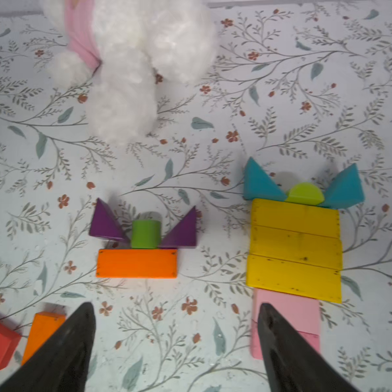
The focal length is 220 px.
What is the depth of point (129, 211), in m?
0.28
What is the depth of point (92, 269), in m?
0.26
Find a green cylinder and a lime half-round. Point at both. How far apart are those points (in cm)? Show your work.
Green cylinder: pixel (145, 233), depth ≈ 24.9 cm
Lime half-round: pixel (305, 193), depth ≈ 23.4 cm
Gap in the image plane ≈ 17.9 cm
Depth gap = 24.9 - 23.4 = 1.5 cm
Distance = sqrt(gap in the image plane^2 + depth gap^2) = sqrt(17.9^2 + 1.5^2) = 18.0 cm
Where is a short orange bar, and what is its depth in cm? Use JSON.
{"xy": [137, 263], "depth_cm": 24.2}
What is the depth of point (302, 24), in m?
0.34
